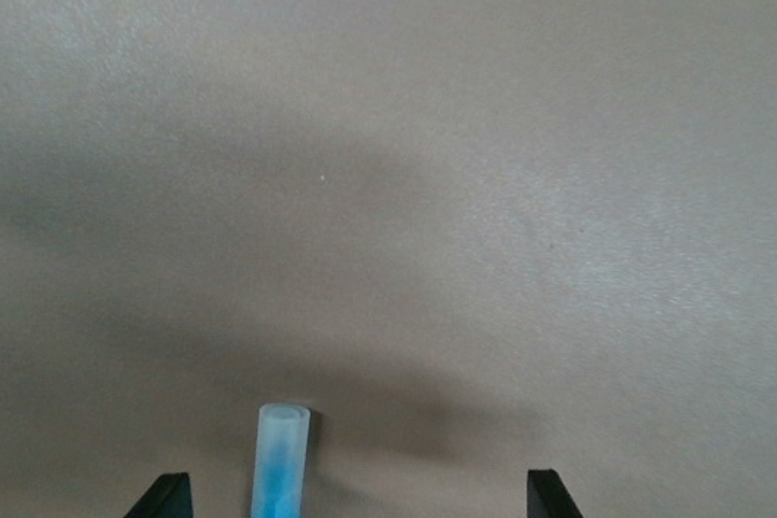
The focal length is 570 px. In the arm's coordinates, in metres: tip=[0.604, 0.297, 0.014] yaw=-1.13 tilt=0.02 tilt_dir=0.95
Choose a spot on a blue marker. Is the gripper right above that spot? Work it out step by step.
Blue marker: at (281, 426)
Spot straight below the gripper: (363, 460)
Offset right in the picture ≈ -0.024 m
Offset up in the picture ≈ 0.013 m
Picture right, in the arm's axes = (cos(yaw), sin(yaw)) = (cos(-1.13), sin(-1.13)) = (0.427, -0.904)
Picture up, in the arm's axes = (-sin(yaw), cos(yaw)) = (0.904, 0.427)
Move = offset right · picture right + offset up · picture up = -0.024 · (0.427, -0.904) + 0.013 · (0.904, 0.427) = (0.002, 0.027) m
Goal = tip + move = (0.604, 0.297) + (0.002, 0.027) = (0.606, 0.324) m
Length of the move = √(0.002² + 0.027²) = 0.027 m
Lined up (within 0.02 m)? 0.027 ≥ 0.02, so no
